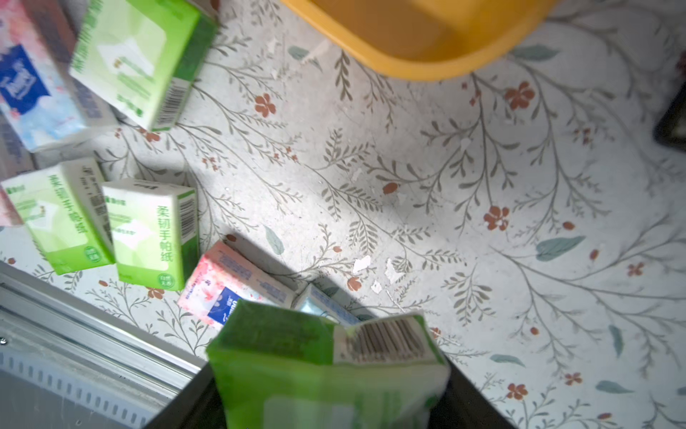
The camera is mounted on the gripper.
**Question:** How long would a straight line from the spot at pixel (497, 218) to the spot at pixel (104, 124) be, in inches?
**Answer:** 11.1 inches

**Question:** How far back from the lens is the spot at pixel (525, 246), in inches?
**Answer:** 7.1 inches

**Question:** closer to camera: the spot at pixel (104, 124) or the spot at pixel (461, 305)?
**Answer:** the spot at pixel (104, 124)

**Question:** Which is at less depth: the spot at pixel (150, 95) or the spot at pixel (497, 218)?
**Answer:** the spot at pixel (150, 95)

**Question:** Tell me the distance from the camera to the spot at pixel (591, 156). In inches, please.
**Answer:** 6.2 inches

**Question:** Please tell me the depth of the spot at pixel (573, 349) as seen from the camera. In inches, please.
**Answer:** 8.0 inches

